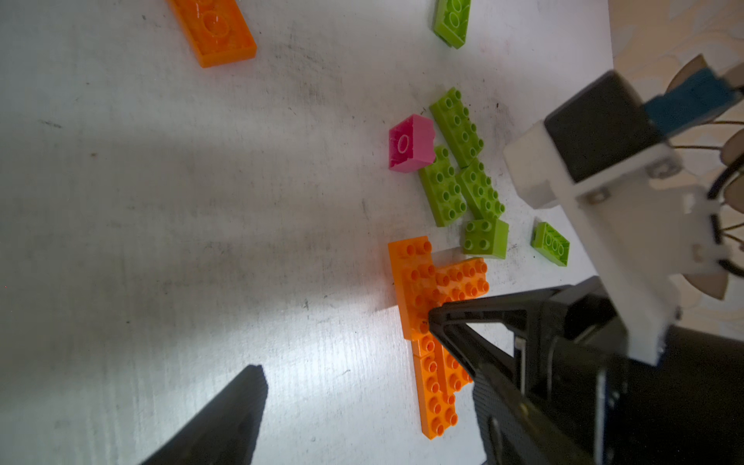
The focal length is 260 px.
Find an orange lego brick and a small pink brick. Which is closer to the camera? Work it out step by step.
Orange lego brick: pixel (213, 23), depth: about 14.2 cm
Small pink brick: pixel (412, 136), depth: about 19.0 cm
Depths: 14.2 < 19.0
Closer: orange lego brick
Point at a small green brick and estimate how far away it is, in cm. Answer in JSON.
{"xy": [486, 233], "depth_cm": 23.3}
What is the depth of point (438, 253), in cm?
23.4
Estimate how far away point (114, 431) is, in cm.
12.2
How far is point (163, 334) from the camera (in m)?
0.133
